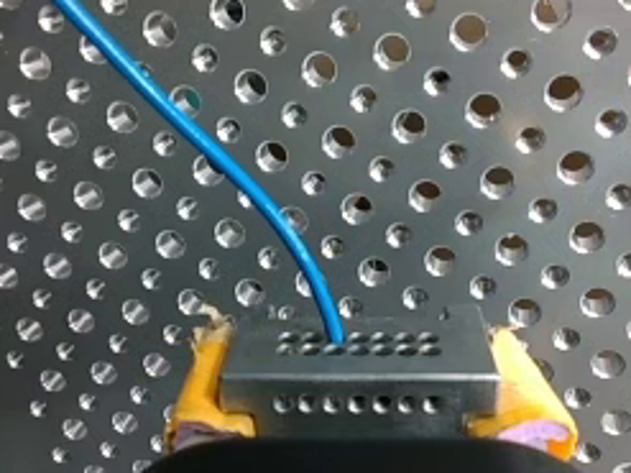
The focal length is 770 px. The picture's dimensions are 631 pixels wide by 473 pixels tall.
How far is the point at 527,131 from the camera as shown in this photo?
8.05 inches

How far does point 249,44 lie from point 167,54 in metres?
0.024

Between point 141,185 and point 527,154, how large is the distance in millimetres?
113

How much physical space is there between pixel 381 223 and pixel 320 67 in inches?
1.83

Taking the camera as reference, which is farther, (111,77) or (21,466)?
(21,466)

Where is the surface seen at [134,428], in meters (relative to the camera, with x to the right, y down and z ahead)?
(-0.063, 0.067, 0.268)

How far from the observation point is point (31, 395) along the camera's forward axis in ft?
0.892

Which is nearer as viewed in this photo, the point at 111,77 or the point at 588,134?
the point at 588,134

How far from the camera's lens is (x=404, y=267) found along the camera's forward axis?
0.222 meters

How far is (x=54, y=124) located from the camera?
23.1cm

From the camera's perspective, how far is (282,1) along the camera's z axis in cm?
20.2

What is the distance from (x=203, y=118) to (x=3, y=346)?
0.113 metres

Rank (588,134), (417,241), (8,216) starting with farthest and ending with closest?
1. (8,216)
2. (417,241)
3. (588,134)

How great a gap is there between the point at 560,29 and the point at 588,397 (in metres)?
0.108

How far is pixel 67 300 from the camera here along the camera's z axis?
0.253 m

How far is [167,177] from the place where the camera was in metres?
0.228

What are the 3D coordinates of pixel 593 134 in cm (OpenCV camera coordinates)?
(7.2, -2.6, 19.6)

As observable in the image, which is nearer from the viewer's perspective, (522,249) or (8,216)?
(522,249)

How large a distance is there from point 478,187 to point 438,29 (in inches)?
1.71

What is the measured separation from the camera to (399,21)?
0.645 ft

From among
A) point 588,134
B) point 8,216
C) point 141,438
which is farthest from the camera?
point 141,438

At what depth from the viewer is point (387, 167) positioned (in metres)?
0.218

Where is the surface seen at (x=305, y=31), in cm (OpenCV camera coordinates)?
(-0.3, -5.3, 20.3)
